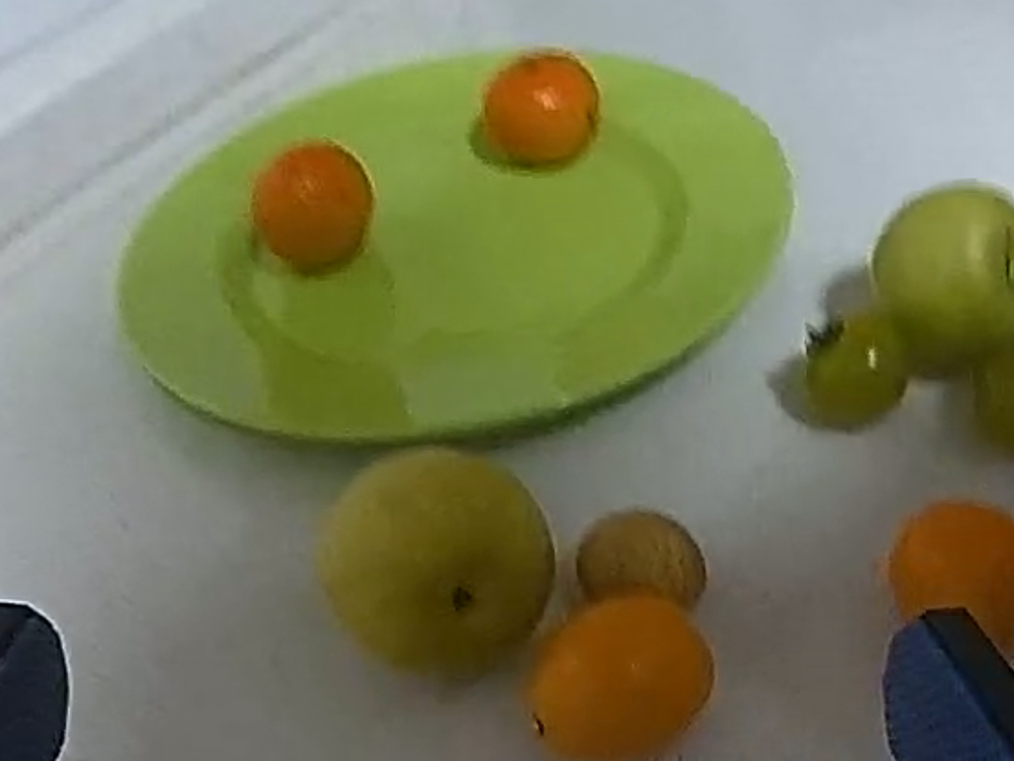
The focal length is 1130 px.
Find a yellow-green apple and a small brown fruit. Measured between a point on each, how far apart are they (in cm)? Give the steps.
Yellow-green apple: at (441, 561), depth ≈ 22.3 cm
Small brown fruit: at (643, 561), depth ≈ 23.6 cm
Gap in the image plane ≈ 4.3 cm
Depth gap = 23.6 - 22.3 = 1.3 cm
Total distance = sqrt(gap in the image plane^2 + depth gap^2) = sqrt(4.3^2 + 1.3^2) = 4.5 cm
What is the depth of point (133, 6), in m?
0.484
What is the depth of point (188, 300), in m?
0.354
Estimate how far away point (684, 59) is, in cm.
47.0
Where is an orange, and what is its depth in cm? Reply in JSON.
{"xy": [619, 681], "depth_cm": 20.6}
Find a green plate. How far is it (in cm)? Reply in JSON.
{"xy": [487, 386], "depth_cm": 30.1}
